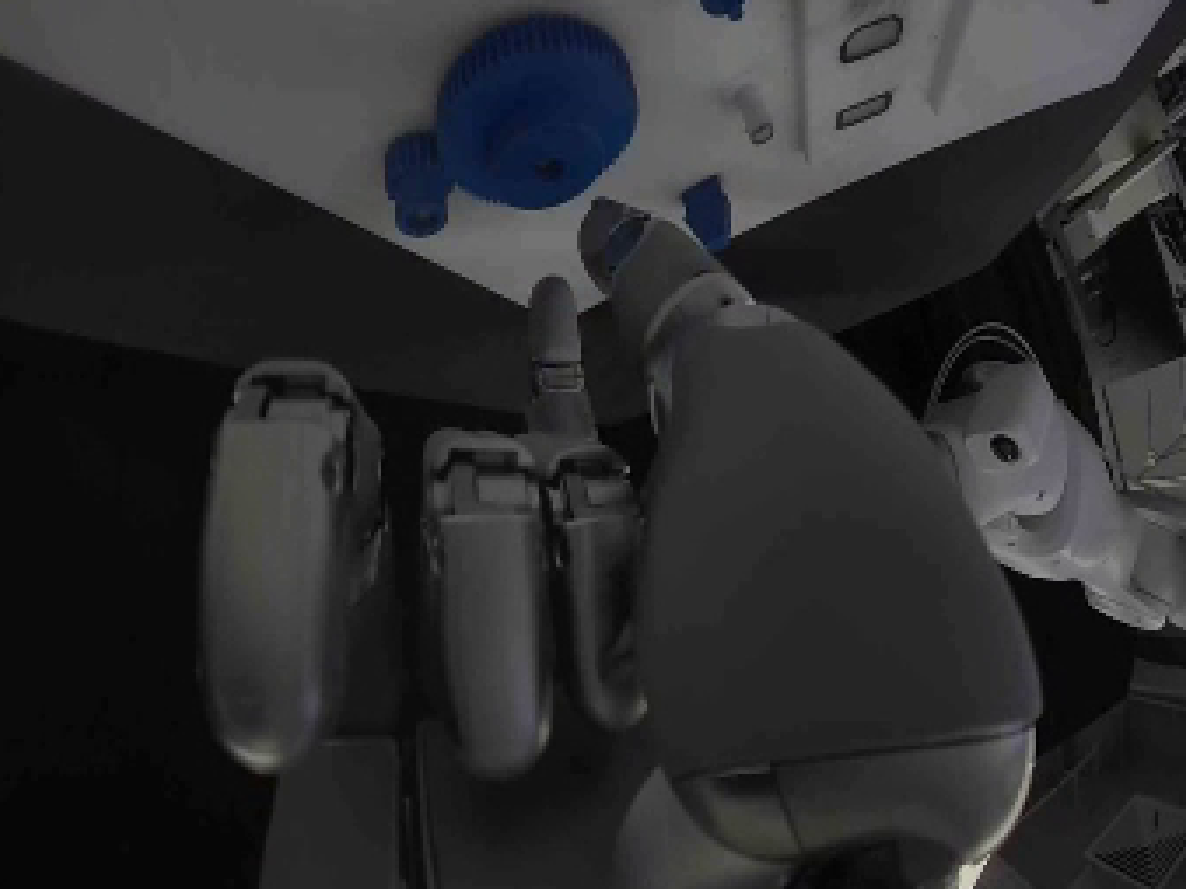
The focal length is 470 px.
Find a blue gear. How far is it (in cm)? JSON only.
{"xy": [537, 106], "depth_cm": 11.7}
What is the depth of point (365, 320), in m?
0.207
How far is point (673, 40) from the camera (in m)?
0.126
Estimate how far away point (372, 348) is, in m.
0.235
